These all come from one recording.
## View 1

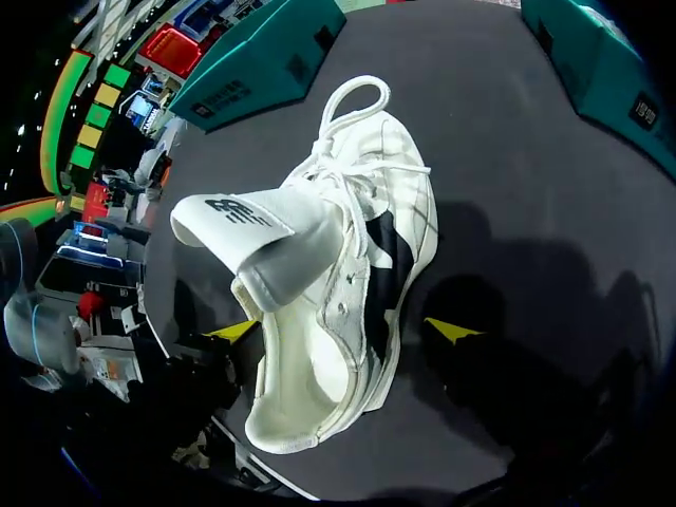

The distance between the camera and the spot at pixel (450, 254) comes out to 178 mm.
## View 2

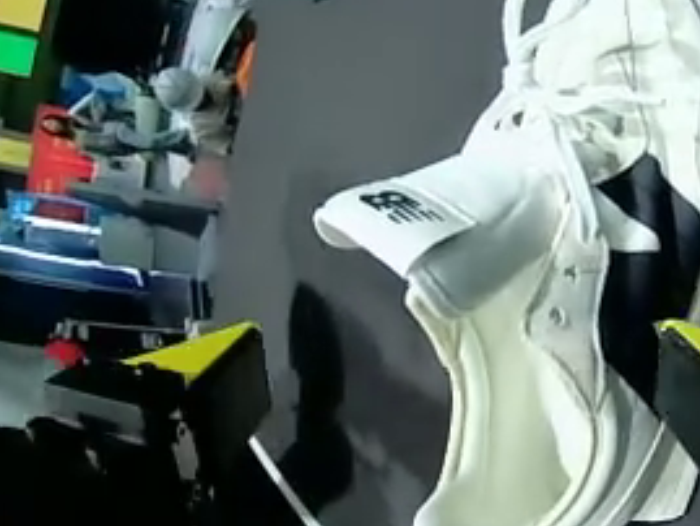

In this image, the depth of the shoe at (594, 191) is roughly 180 mm.
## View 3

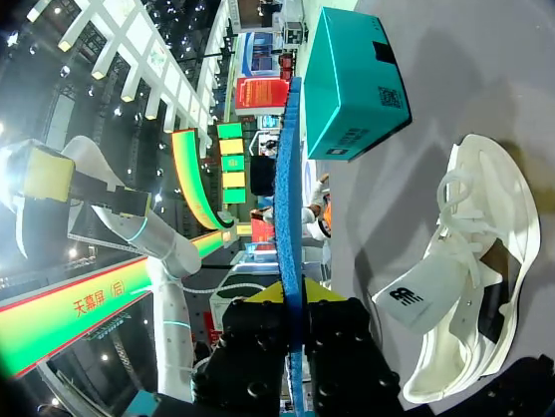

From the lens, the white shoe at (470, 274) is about 105 mm away.
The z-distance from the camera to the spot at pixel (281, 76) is 6055 mm.
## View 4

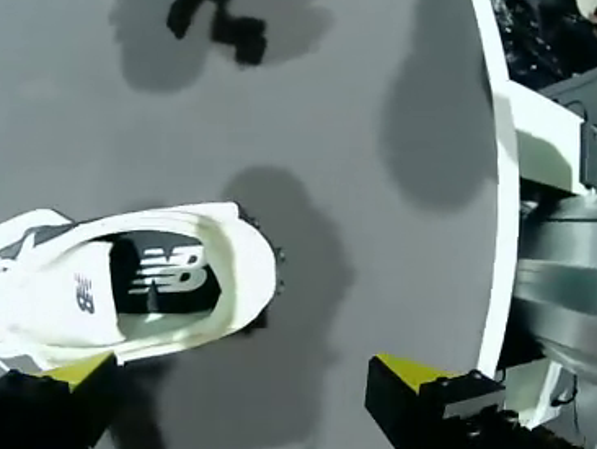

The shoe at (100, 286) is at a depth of 155 mm.
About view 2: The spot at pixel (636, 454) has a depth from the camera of 180 mm.
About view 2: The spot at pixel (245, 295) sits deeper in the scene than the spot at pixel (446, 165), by 650 mm.
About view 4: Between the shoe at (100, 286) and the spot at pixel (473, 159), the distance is 338 mm.
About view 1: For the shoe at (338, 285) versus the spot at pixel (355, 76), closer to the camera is the shoe at (338, 285).
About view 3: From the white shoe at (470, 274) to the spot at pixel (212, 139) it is 8604 mm.
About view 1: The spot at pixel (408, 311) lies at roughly 186 mm from the camera.
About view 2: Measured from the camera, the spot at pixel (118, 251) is 5739 mm away.
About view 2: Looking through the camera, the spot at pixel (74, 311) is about 5122 mm away.
